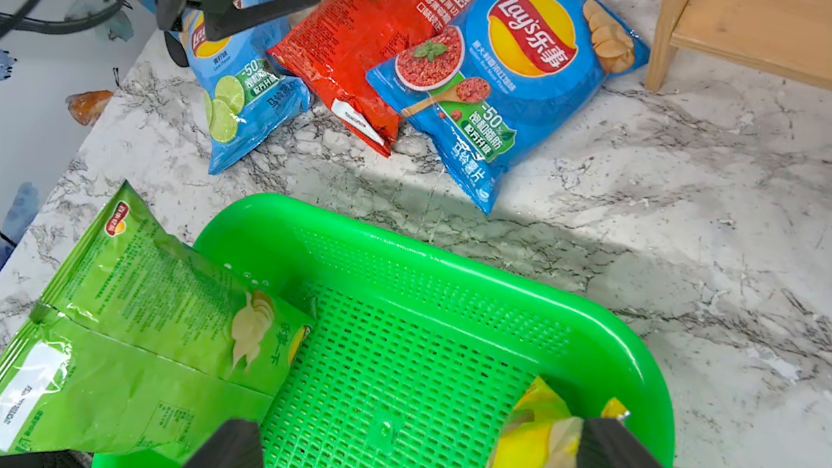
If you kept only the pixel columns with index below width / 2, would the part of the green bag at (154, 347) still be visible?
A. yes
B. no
A
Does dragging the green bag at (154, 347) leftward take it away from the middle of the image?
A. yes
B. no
A
